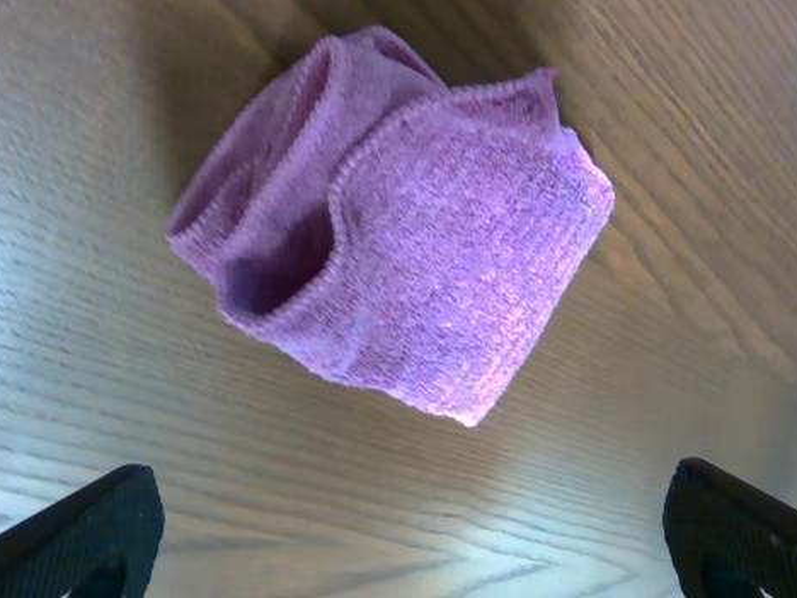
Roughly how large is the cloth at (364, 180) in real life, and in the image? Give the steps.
True span ≈ 13.8 cm
Edges: (246, 111), (560, 296)
Apparent span = √((560 − 246)² + (296 − 111)²) = 364 px
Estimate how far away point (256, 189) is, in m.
0.167
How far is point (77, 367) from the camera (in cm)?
18.9
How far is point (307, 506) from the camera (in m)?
0.255
